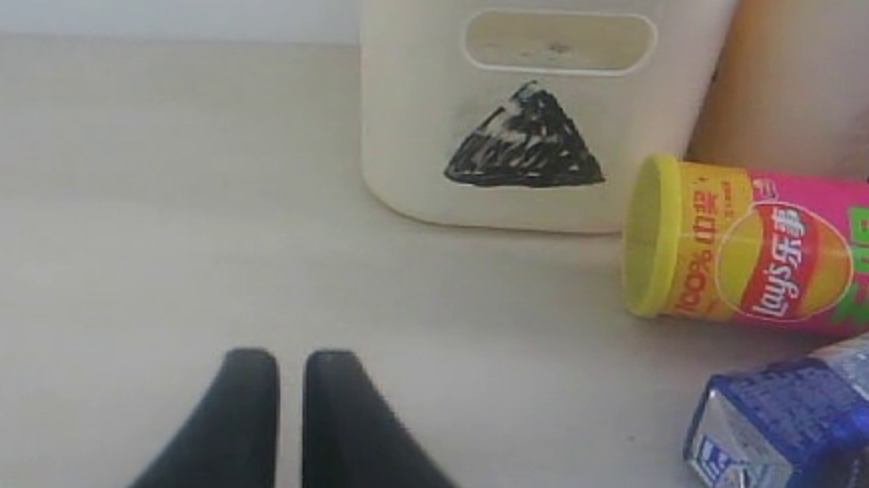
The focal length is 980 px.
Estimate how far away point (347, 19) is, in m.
0.68
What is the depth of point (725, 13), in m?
0.43
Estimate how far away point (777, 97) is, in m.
0.47
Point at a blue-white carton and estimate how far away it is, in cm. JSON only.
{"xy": [831, 429], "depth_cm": 31.1}
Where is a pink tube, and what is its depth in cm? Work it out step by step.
Location: (789, 249)
Edge pixels: (780, 326), (795, 176)
Size in pixels = sqrt((795 - 780)**2 + (326 - 176)**2) = 151 px
Real size ~ 6.1 cm
Distance = focal length * real size / size in pixels = 980 * 6.1 / 151 = 39.6 cm
